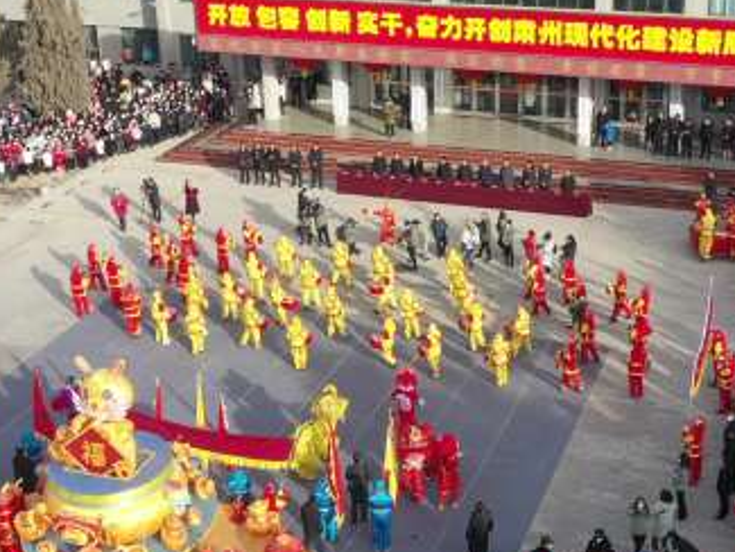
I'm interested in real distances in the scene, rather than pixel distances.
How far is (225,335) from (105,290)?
4.55 m

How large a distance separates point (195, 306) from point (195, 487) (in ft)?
25.8

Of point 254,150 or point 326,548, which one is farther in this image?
point 254,150

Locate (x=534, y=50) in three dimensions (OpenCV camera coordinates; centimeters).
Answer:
(529, -712, 4008)

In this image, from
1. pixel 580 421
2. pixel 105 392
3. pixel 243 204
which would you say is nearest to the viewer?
pixel 105 392

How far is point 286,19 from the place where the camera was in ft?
140

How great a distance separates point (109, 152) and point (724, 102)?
20.5 m

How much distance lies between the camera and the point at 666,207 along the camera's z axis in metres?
37.0

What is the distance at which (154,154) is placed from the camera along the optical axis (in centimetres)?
4320

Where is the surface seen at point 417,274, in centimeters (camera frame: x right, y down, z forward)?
(128, -3, 3268)

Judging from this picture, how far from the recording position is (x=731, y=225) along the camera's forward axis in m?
32.3

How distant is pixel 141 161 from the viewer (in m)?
42.6

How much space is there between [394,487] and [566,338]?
8170 mm

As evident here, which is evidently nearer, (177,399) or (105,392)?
(105,392)

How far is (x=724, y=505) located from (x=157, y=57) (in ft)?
112

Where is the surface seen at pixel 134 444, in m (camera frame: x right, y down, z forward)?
(-3.55, 2.58, 19.92)

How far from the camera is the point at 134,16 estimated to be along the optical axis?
49.9 meters

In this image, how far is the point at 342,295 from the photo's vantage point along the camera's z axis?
1229 inches

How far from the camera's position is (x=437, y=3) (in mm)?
42807

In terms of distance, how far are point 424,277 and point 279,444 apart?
10.0m

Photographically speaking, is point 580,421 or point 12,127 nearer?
point 580,421

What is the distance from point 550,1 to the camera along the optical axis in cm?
4247

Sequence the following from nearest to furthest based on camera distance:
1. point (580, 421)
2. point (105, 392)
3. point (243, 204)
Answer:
point (105, 392)
point (580, 421)
point (243, 204)
